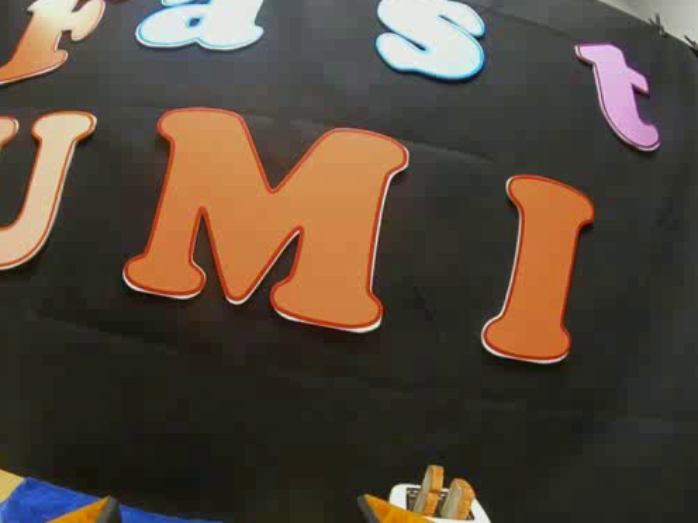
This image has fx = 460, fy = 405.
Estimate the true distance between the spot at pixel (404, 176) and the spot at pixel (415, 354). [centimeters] Roughly 27.4 centimeters in a straight line.
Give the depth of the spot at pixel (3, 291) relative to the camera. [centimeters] It's 53.1 centimeters away.
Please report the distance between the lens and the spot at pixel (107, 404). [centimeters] That's 52.5 centimeters.
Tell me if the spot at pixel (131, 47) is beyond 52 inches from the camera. No
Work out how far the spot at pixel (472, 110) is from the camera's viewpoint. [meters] About 0.665 meters from the camera.
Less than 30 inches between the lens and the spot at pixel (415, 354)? Yes
